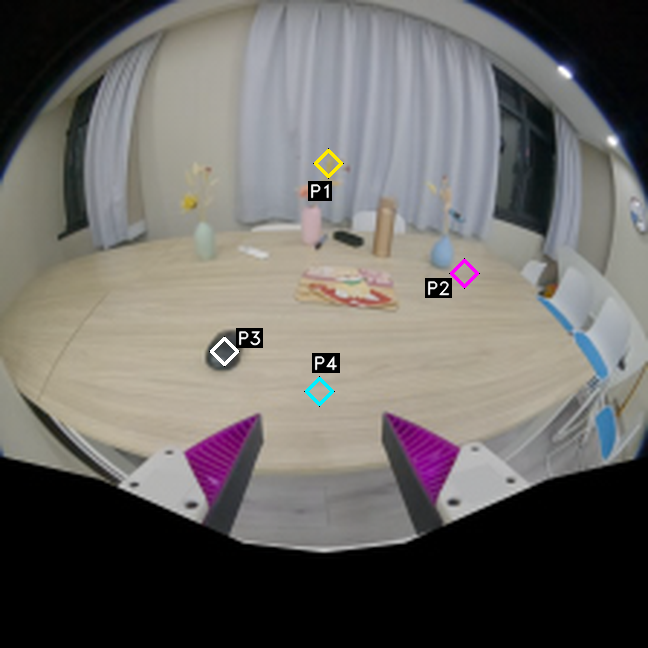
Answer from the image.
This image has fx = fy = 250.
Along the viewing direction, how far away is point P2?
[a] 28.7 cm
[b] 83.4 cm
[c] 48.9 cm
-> [b] 83.4 cm
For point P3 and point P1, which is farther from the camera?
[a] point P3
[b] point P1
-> [b] point P1
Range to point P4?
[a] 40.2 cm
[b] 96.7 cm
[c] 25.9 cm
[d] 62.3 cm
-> [a] 40.2 cm
